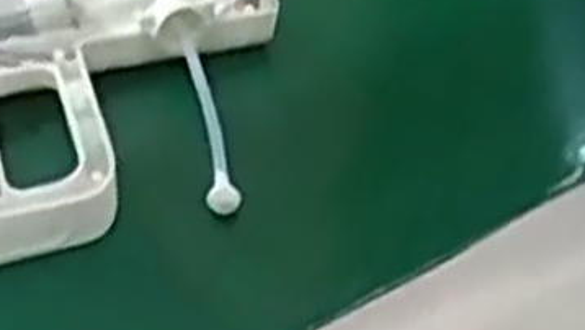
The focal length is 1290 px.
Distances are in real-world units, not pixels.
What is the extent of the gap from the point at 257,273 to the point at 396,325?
11.1 centimetres

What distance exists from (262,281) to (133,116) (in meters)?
0.100

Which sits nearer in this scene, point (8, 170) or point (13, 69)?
point (8, 170)

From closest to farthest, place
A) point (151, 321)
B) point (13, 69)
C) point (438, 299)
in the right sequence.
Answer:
1. point (438, 299)
2. point (151, 321)
3. point (13, 69)

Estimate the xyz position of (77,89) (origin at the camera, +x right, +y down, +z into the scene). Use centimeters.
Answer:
(-10.4, -3.7, 62.9)

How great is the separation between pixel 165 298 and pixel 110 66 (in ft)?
0.462

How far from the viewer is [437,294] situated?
0.525m

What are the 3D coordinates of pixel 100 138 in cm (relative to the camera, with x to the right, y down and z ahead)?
(-8.9, -1.2, 60.0)

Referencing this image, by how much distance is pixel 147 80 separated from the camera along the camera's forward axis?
0.641 meters

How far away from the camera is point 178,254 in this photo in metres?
0.587

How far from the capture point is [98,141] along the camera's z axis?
1.966 ft

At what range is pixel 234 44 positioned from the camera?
2.262 ft

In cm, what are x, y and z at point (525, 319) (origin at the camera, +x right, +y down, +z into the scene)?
(9.5, 6.3, 52.4)

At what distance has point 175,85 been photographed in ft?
2.101

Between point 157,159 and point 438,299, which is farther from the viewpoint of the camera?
point 157,159

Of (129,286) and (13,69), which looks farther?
(13,69)

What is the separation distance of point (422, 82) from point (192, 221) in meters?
0.885

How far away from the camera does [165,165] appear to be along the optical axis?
59.8 centimetres

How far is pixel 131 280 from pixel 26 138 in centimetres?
8.5

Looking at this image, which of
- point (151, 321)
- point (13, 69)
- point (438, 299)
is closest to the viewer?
point (438, 299)

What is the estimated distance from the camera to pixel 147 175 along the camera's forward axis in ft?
1.949

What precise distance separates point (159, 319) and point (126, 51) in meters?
0.154

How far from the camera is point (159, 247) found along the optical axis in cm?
58.5
